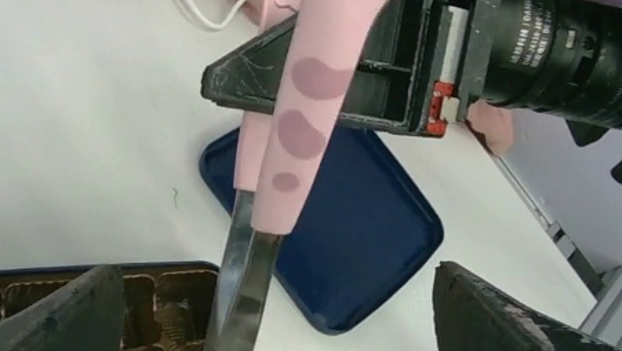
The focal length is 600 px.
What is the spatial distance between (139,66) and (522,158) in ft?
1.61

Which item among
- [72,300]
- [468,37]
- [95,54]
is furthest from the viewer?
[95,54]

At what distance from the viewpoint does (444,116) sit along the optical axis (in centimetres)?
23.0

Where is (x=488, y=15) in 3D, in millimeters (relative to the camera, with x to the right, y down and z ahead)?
(67, -60, 231)

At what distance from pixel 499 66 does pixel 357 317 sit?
280 mm

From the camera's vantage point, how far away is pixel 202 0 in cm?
56.4

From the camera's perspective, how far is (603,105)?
269 millimetres

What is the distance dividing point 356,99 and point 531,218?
1.598ft

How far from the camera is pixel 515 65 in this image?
0.818 ft

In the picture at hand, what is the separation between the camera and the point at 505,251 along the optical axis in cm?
61.7

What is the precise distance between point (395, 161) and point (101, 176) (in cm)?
28.0

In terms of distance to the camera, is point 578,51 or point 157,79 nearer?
point 578,51

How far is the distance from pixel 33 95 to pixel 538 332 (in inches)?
16.44

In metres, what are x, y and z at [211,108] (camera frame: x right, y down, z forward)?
(-0.085, -0.057, 0.510)

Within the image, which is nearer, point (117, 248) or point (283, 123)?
point (283, 123)

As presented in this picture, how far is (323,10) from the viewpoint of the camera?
0.530 ft

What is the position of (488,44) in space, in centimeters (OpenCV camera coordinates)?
(6.7, -5.0, 23.2)

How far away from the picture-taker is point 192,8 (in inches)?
21.45

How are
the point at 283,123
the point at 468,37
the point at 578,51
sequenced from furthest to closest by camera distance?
the point at 578,51
the point at 468,37
the point at 283,123

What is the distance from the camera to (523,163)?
0.76 metres

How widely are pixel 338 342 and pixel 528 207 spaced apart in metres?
0.35

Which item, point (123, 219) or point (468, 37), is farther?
point (123, 219)

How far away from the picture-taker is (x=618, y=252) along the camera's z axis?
72.7cm
